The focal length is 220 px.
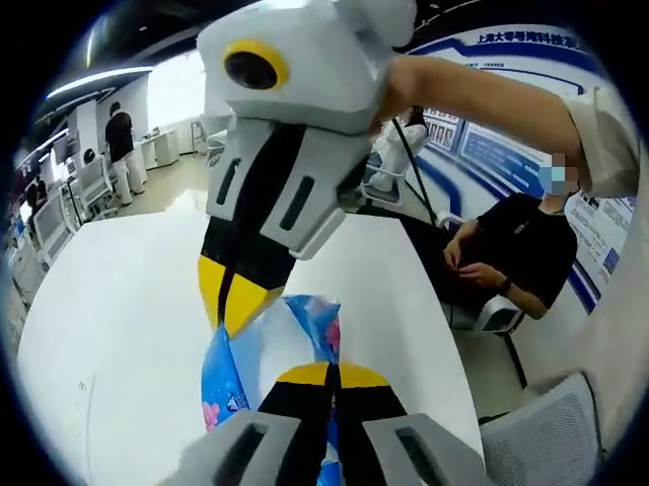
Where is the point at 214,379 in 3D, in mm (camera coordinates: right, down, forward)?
(-79, 76, 109)

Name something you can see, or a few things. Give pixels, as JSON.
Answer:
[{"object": "soft blue-and-white printed packet", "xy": [309, 321]}, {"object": "grey chair", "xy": [553, 435]}, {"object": "white table", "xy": [123, 303]}]

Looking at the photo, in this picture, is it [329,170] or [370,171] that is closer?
[329,170]

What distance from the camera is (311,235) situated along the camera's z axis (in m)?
0.091

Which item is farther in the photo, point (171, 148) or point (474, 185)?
point (171, 148)

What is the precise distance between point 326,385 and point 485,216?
103.8 cm

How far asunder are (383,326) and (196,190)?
272.2 cm

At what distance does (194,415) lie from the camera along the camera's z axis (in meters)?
0.158

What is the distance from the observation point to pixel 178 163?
290.0cm

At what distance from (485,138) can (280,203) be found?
6.883 ft

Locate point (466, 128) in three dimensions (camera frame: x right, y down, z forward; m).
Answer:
(1.304, -1.342, 1.492)

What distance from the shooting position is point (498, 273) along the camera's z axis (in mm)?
579

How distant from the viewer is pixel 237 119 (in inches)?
3.36

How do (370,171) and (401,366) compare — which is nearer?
(401,366)

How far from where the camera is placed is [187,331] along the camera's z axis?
0.775ft

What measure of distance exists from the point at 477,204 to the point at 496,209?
0.982m

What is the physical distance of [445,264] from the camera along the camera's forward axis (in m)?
0.680

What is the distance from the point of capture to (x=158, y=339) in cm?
21.3
